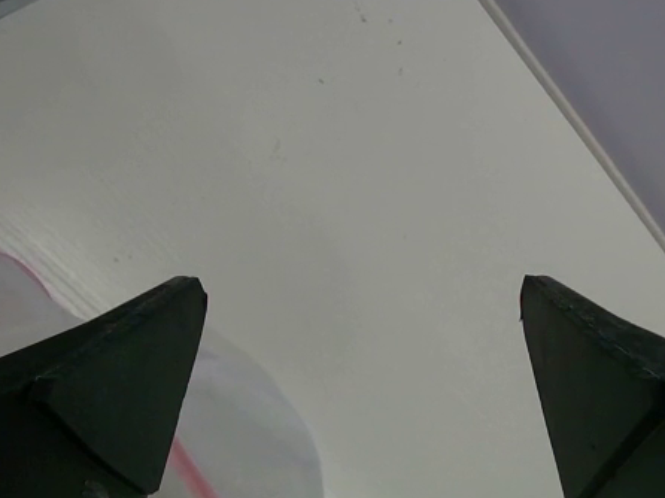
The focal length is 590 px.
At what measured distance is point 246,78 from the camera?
417 millimetres

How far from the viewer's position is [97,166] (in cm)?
36.2

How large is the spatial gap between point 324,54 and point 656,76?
12.30 inches

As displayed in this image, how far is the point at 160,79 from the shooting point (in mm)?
389

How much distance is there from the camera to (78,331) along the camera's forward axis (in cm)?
11.0

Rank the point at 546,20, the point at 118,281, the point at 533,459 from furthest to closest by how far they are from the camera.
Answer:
the point at 546,20 → the point at 533,459 → the point at 118,281

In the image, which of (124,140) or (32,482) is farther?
(124,140)

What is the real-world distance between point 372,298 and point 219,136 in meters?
0.157

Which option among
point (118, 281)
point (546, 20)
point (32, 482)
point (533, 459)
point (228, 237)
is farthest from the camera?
point (546, 20)

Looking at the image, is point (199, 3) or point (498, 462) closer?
point (199, 3)

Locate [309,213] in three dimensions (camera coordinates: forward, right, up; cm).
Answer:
(41.9, -1.6, 2.5)

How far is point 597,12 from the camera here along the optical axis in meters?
0.506

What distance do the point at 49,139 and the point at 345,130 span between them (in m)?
0.200

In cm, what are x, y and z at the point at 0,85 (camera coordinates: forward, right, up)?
(34.7, -19.0, 9.4)

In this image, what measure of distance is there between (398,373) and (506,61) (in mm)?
318

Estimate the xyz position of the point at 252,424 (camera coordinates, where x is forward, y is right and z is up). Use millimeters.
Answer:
(376, -49, -110)

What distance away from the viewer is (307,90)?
438 mm

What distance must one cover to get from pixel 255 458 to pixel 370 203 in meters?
0.195

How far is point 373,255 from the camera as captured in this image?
43.7cm

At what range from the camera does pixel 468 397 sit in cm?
45.2

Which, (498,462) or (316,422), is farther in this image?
(498,462)

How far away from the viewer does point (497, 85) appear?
53.2 cm

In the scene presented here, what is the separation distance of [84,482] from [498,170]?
1.535 feet
